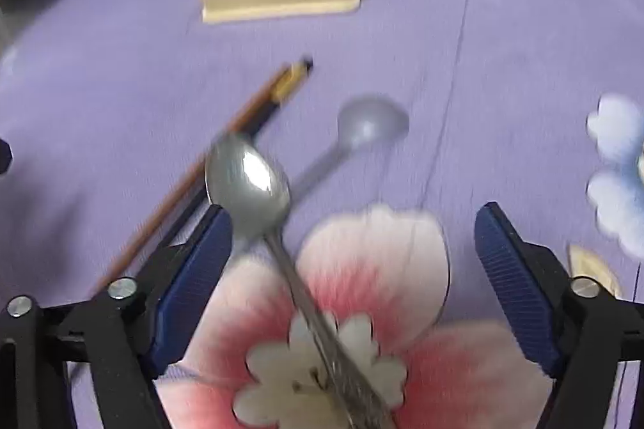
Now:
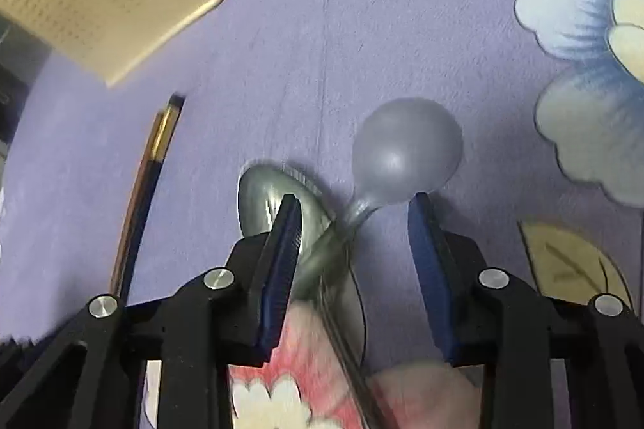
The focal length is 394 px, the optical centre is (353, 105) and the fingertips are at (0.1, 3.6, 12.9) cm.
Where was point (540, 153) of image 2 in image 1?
[586, 209]
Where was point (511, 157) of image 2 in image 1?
[569, 205]
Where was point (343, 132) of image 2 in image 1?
[456, 151]
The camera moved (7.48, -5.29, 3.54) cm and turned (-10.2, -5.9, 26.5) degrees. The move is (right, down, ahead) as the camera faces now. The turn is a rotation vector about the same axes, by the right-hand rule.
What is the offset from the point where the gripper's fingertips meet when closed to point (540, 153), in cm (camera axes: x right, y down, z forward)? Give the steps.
Match in image 1: (586, 209)
Lens distortion: large, but it has little effect on this depth
Without the rotation = (586, 209) rotated by (10.2, 5.9, -26.5) degrees = (649, 13)
Disparity in y = 13 - 153 = -140 px
Pixels from centre = 13 - 105 = -92 px
Depth = (focal length × move down - pixels from centre × move ahead) / disparity = (394 × (-5.29) - (-92) × 3.54) / (-140) = (-2084.26 - (-325.68)) / (-140) = -1758.58 / (-140) = 12.6 cm
Right of the camera ≈ 6.6 cm
Down from the camera ≈ 1.7 cm
Offset = (right, down, depth) - fingertips = (6.6, 1.7, 12.6) - (0.1, 3.6, 12.9) = (6.5, -1.9, -0.3) cm
Between the fingers? no
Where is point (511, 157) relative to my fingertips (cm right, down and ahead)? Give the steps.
Match in image 1: (569, 205)
Lens distortion: large, but it has little effect on this depth
Without the rotation = (569, 205) rotated by (10.2, 5.9, -26.5) degrees = (630, 18)
Disparity in y = 18 - 157 = -139 px
Pixels from centre = 18 - 105 = -87 px
Depth = (focal length × move down - pixels from centre × move ahead) / disparity = (394 × (-5.29) - (-87) × 3.54) / (-139) = (-2084.26 - (-307.98)) / (-139) = -1776.28 / (-139) = 12.8 cm
Right of the camera ≈ 5.4 cm
Down from the camera ≈ 1.8 cm
Offset = (right, down, depth) - fingertips = (5.4, 1.8, 12.8) - (0.1, 3.6, 12.9) = (5.3, -1.8, -0.1) cm
Between the fingers? no
